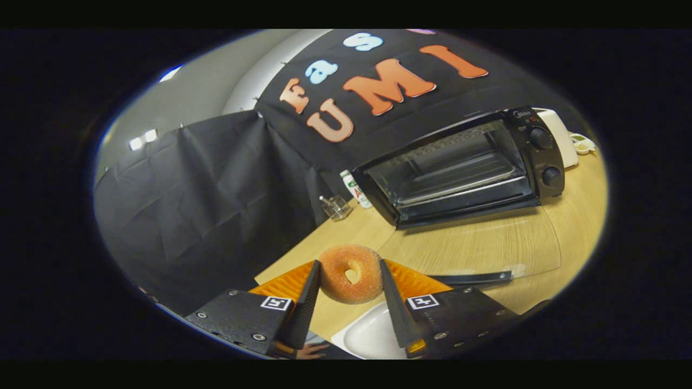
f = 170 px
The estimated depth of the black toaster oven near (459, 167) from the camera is 16 in.
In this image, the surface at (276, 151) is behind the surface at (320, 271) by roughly 37 in.
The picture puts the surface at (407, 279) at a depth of 4 in.
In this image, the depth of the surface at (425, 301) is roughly 3 in.
